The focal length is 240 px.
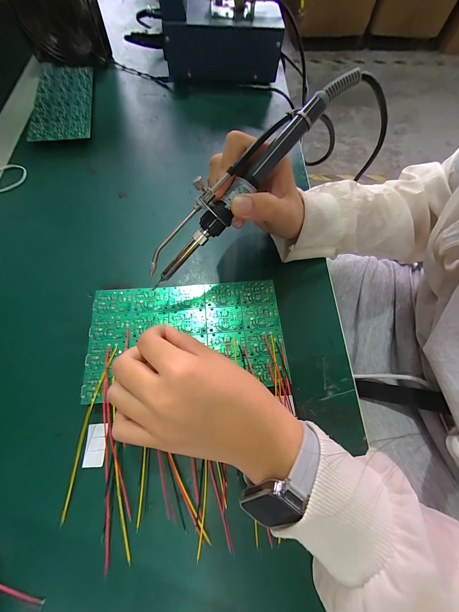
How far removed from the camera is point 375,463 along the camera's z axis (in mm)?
170

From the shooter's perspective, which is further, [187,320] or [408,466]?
[408,466]

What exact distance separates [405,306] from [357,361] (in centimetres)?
10.6

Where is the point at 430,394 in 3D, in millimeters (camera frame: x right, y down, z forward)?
(242, 106, 287)

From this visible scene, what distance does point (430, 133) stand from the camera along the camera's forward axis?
1.52 metres

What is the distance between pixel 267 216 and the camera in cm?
17.8

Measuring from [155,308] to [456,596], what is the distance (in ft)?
0.86

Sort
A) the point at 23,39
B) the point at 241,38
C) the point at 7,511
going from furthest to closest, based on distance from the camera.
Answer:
the point at 23,39 → the point at 241,38 → the point at 7,511

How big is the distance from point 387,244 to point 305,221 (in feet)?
0.44

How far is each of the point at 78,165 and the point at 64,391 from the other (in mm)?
277

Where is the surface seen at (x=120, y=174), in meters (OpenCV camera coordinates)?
(-0.142, -0.171, 0.312)

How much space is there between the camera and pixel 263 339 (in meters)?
0.22

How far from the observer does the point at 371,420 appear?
32.1 cm

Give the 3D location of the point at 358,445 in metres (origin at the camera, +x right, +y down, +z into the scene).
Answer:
(0.110, 0.118, 0.203)

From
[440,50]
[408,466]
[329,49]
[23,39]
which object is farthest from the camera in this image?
[440,50]

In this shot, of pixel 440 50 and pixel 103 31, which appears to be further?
pixel 440 50

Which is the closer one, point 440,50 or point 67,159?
point 67,159

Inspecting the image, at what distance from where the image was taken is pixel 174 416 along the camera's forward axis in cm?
14.1

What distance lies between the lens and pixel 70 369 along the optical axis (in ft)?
0.69

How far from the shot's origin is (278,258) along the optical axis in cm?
26.9

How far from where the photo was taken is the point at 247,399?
152 millimetres

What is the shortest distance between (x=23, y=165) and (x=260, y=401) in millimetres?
399

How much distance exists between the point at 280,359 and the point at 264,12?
0.47m
